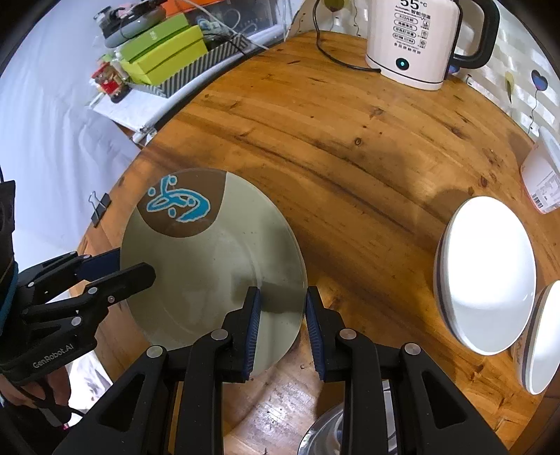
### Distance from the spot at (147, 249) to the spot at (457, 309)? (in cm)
Approximately 21.6 cm.

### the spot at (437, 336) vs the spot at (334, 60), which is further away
The spot at (334, 60).

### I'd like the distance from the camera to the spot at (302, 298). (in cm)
Approximately 11.3 cm.

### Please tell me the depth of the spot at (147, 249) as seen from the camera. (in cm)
Approximately 14.5 cm.

